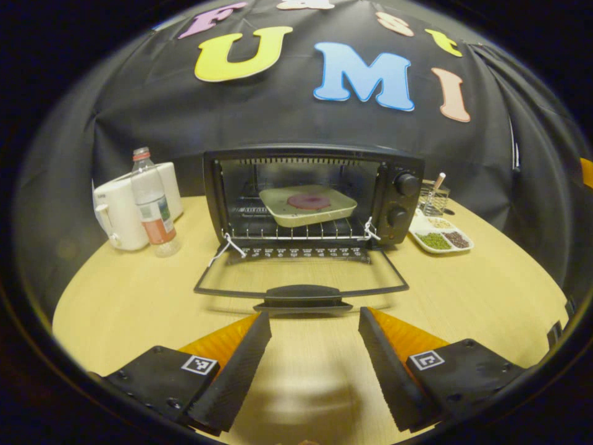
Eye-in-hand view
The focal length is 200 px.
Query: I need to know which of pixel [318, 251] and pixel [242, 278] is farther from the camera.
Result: pixel [318, 251]
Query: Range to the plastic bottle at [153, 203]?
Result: about 285 millimeters
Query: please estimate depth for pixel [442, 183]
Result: about 615 millimeters
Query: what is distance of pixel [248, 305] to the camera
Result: about 248 millimeters
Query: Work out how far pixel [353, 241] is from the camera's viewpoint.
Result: about 345 millimeters
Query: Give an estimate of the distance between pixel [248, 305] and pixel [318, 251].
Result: about 164 millimeters
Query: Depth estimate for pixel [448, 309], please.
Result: about 208 millimeters
